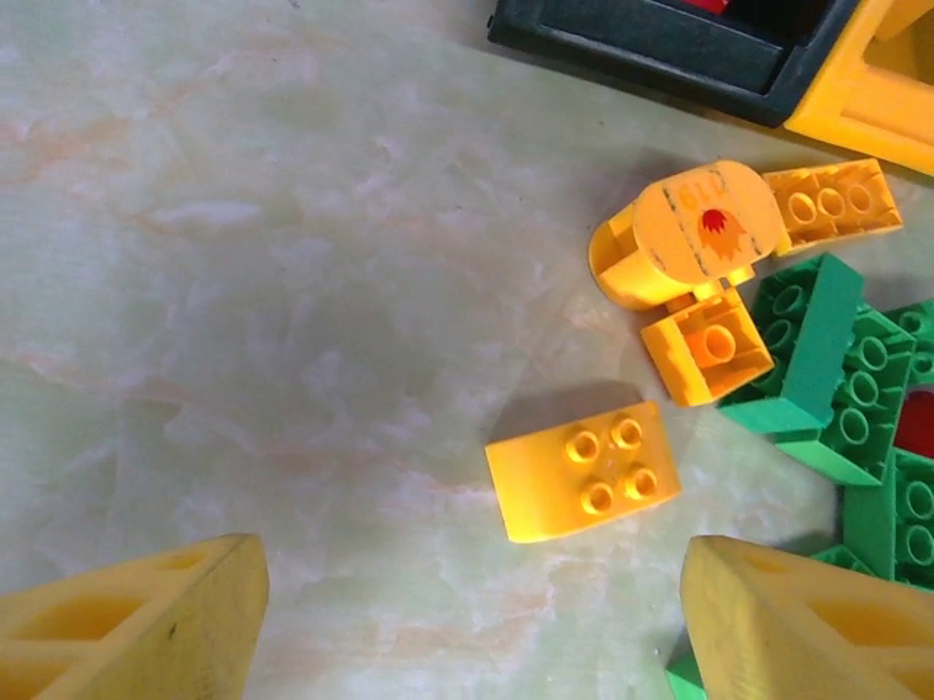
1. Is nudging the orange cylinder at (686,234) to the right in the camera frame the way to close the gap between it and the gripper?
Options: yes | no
no
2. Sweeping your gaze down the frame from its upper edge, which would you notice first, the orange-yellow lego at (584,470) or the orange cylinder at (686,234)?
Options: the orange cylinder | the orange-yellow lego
the orange cylinder
